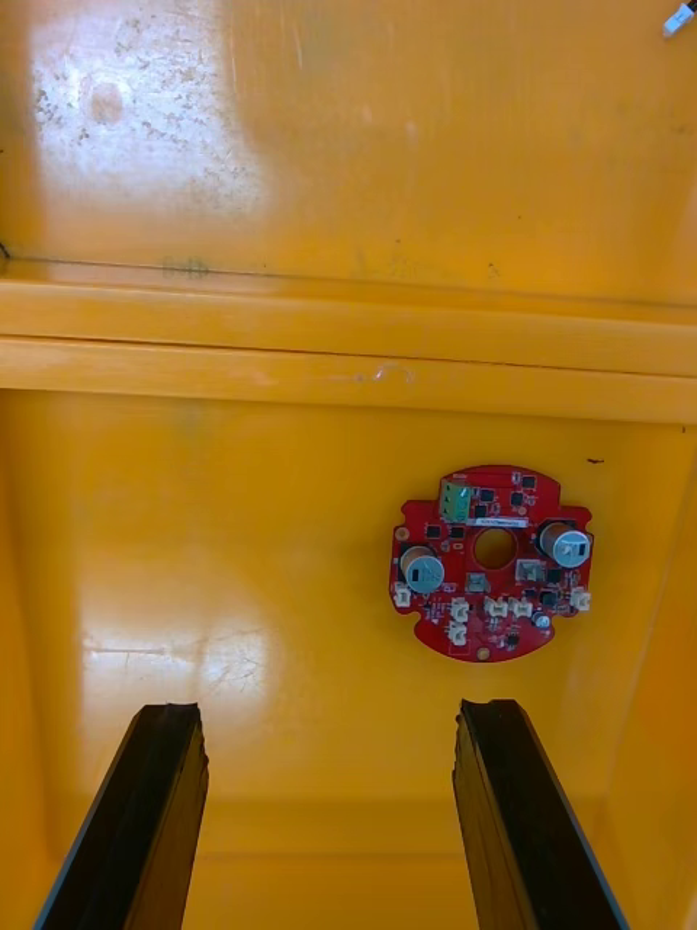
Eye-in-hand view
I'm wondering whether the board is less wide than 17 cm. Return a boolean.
true
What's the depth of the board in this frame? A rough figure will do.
roughly 26 cm
